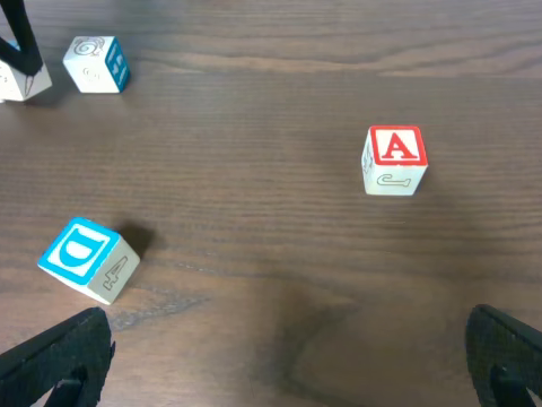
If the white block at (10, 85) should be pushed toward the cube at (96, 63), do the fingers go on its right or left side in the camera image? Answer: Left.
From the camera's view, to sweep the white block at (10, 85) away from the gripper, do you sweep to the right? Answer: No.
